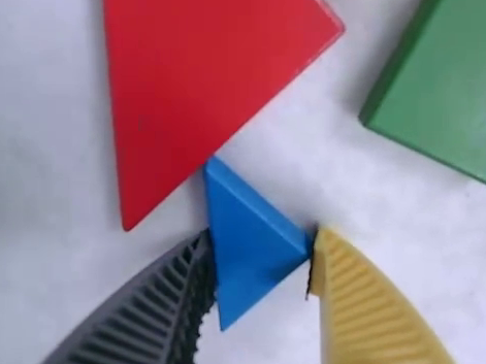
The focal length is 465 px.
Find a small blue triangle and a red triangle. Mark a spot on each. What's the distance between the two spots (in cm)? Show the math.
Small blue triangle: pixel (249, 227), depth ≈ 11.0 cm
Red triangle: pixel (187, 40), depth ≈ 9.5 cm
Difference in the image plane ≈ 4.2 cm
Depth difference = 11.0 − 9.5 = 1.5 cm
Straight-line distance = √(difference in the image plane² + depth difference²) = √(4.2² + 1.5²) = 4.5 cm
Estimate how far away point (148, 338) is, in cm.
8.7
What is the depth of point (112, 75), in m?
0.099
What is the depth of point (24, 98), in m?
0.110
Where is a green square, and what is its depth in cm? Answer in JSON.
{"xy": [476, 87], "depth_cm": 9.5}
